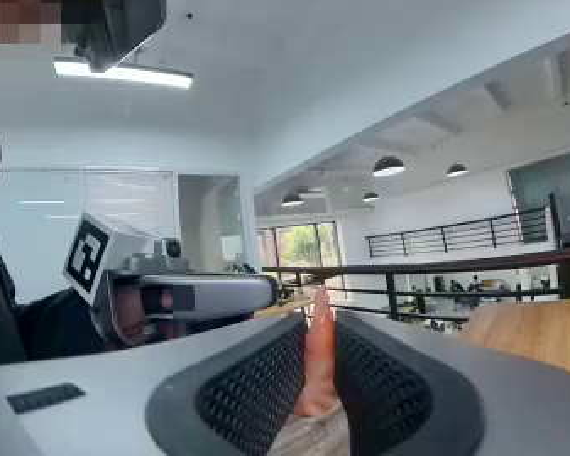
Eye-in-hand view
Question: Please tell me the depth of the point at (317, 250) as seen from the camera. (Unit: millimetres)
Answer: 8043 millimetres

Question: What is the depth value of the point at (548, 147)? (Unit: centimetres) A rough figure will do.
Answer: 372 centimetres

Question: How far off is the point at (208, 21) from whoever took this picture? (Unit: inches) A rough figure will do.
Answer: 84 inches

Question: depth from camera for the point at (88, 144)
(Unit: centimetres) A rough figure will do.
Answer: 267 centimetres

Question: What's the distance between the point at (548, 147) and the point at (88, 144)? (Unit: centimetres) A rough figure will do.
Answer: 837 centimetres

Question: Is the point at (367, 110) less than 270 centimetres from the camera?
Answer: Yep

